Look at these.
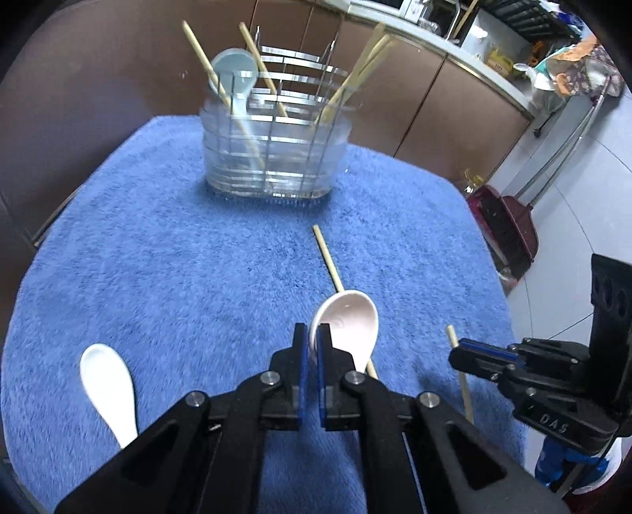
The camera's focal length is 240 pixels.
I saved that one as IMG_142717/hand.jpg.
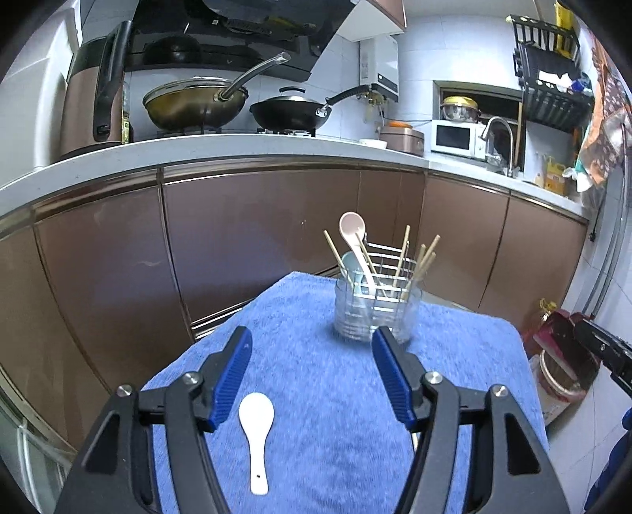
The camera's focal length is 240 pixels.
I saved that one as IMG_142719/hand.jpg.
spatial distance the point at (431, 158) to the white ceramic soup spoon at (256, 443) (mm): 1847
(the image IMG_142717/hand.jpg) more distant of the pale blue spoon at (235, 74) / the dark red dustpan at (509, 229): dark red dustpan
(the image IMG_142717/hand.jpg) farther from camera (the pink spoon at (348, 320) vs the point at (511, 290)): point at (511, 290)
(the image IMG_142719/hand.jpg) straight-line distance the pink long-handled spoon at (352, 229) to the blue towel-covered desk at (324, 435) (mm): 310
